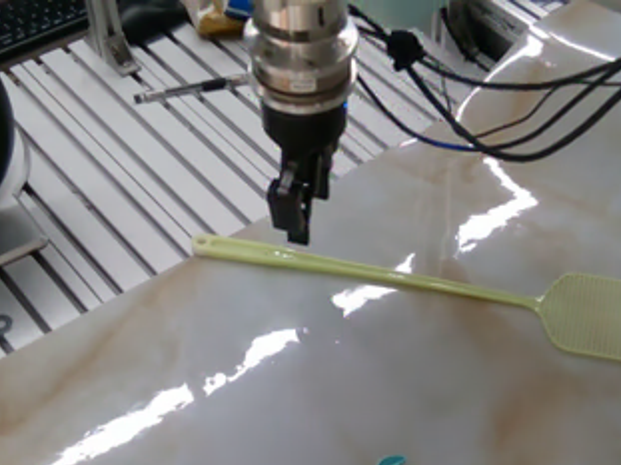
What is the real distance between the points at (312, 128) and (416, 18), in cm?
20.6
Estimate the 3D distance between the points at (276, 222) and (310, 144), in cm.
8.2
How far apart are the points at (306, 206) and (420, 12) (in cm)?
28.6
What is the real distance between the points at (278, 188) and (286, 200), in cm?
1.3
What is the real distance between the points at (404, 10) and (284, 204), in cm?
26.9
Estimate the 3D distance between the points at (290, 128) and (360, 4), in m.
0.222
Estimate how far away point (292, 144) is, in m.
0.773
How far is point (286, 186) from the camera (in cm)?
77.8
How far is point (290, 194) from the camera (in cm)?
77.8
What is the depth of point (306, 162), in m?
0.796
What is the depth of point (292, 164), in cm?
79.0
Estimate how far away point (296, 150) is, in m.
0.777
